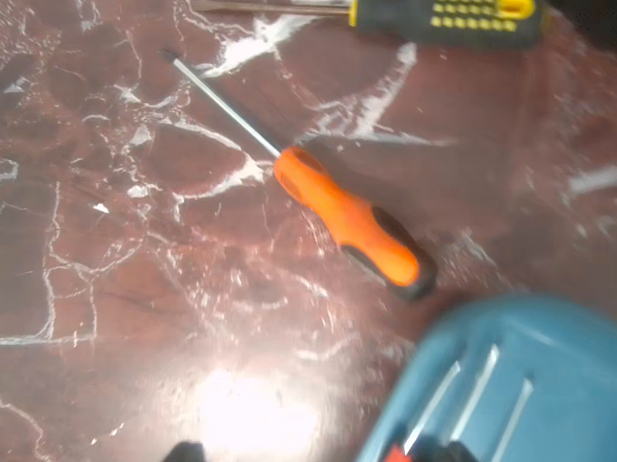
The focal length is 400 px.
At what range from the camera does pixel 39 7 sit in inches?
10.14

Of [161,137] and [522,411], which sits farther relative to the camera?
[161,137]

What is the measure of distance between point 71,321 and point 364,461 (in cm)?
19.5

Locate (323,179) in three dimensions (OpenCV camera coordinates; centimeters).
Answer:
(0.8, -2.5, 20.7)

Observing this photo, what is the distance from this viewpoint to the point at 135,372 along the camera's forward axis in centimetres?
24.7

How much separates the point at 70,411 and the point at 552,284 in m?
0.295

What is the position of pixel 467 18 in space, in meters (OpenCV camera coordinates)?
(0.076, -0.095, 0.190)

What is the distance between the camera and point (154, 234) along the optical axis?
0.245 m

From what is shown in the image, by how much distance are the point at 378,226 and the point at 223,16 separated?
0.149 meters

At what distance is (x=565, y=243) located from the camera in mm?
207

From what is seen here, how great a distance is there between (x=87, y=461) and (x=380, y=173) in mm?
246

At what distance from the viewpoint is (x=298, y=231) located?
23.0 cm

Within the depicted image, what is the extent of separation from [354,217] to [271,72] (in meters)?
0.097

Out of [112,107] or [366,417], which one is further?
[112,107]

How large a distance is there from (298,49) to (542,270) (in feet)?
0.576

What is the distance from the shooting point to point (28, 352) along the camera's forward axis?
0.260 meters

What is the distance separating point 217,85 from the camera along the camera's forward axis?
0.238 metres

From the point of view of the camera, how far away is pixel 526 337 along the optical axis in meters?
0.206

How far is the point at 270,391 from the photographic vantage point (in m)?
0.233

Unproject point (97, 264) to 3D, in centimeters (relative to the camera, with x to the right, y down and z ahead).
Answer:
(-13.1, 2.0, 25.1)
